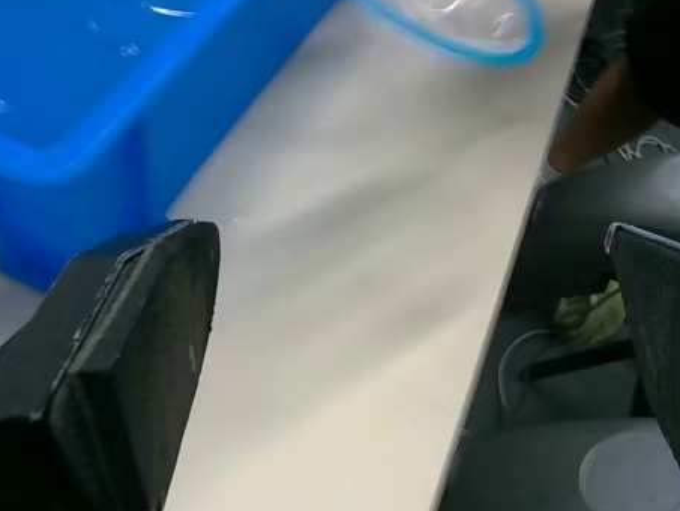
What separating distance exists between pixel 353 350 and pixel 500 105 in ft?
0.554

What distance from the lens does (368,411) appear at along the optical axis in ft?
0.695

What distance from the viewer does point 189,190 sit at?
250 mm

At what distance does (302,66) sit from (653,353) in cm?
25.2

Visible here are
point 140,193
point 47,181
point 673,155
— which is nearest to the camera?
point 47,181

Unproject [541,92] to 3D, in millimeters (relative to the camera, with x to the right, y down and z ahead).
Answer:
(113, -92, 328)

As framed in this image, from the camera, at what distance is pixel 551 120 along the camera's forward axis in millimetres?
318

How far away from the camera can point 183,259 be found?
0.079m

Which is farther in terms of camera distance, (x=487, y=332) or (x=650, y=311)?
(x=487, y=332)

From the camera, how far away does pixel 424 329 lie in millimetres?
235

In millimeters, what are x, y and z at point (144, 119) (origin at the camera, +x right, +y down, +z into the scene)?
(-53, -37, 166)

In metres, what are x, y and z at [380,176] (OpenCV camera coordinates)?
(0.019, -0.037, 0.276)

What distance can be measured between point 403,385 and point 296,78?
0.162 m

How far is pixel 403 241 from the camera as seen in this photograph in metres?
0.258

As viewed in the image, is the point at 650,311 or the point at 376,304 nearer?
the point at 650,311

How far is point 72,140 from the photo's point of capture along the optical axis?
0.488ft

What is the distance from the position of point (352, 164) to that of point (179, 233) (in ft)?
0.663

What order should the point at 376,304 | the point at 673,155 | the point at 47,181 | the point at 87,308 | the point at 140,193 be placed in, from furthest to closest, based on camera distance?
the point at 673,155
the point at 376,304
the point at 140,193
the point at 47,181
the point at 87,308

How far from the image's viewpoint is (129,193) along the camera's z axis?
183 mm

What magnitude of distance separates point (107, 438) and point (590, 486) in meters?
0.288

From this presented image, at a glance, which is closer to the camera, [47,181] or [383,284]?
[47,181]

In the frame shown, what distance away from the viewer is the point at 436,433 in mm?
212
